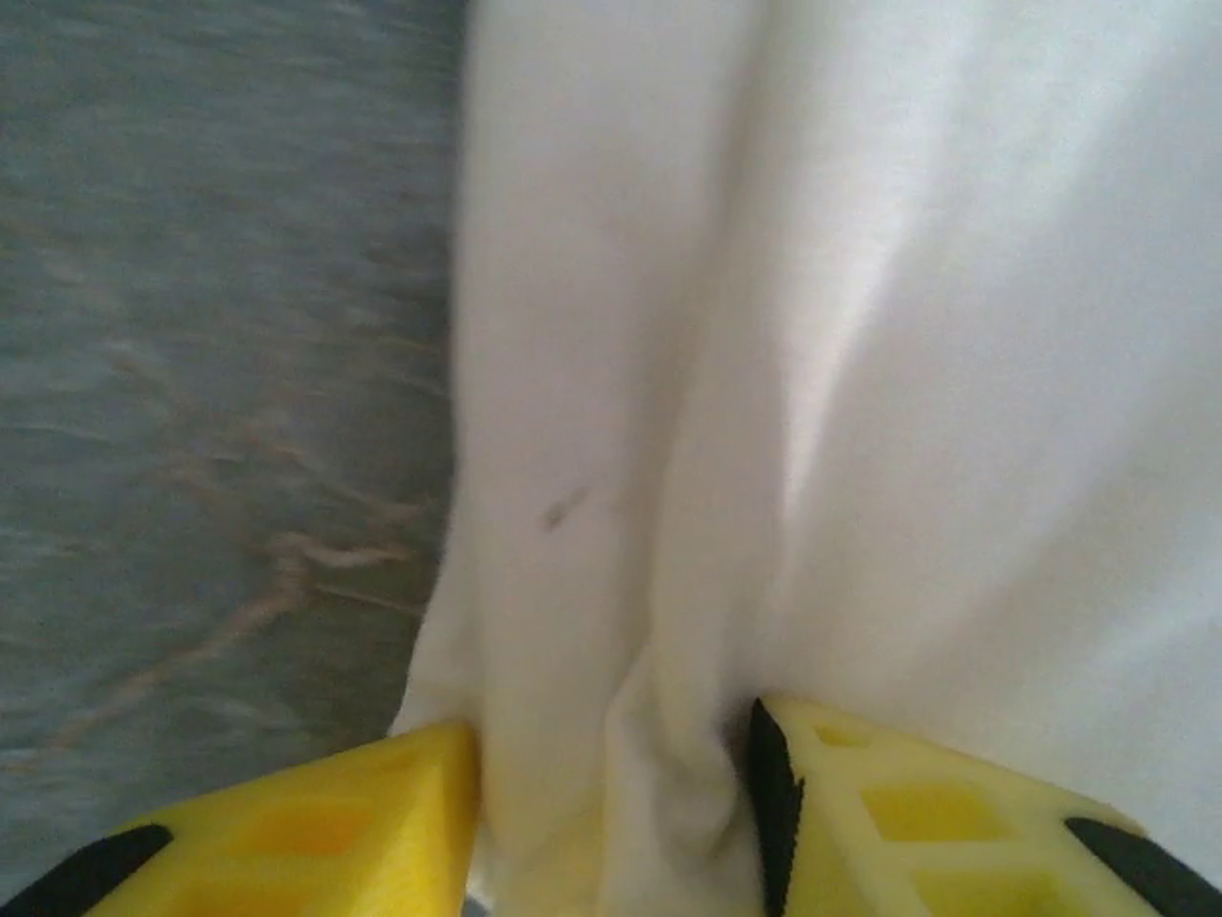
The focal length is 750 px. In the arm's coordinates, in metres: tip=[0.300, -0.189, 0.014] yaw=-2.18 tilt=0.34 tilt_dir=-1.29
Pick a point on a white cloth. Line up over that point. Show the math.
White cloth: pixel (837, 319)
Going straight down, the gripper lands at: (605, 723)
Offset right in the image ≈ 0.033 m
Offset up in the image ≈ 0.051 m
Image right, in the arm's axes = (cos(yaw), sin(yaw)) = (cos(-2.18), sin(-2.18)) = (-0.572, -0.820)
Image up, in the arm's axes = (-sin(yaw), cos(yaw)) = (0.820, -0.572)
Move = offset right × image right + offset up × image up = 0.033 × (-0.572, -0.820) + 0.051 × (0.820, -0.572) = (0.023, -0.056) m
New position = tip + move = (0.300, -0.189) + (0.023, -0.056) = (0.323, -0.245) m
Length of the move = √(0.023² + (-0.056)²) = 0.061 m
Lined up already (within 0.02 m)? 0.061 ≥ 0.02, so no
